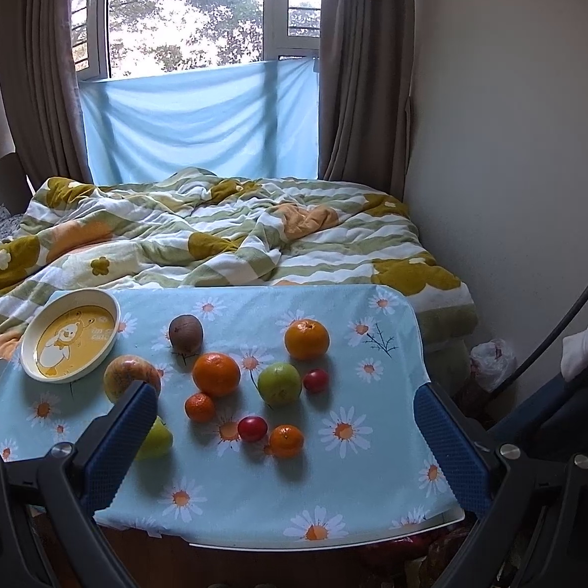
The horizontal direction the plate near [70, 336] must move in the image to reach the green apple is right.
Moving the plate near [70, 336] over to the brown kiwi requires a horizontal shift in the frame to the right.
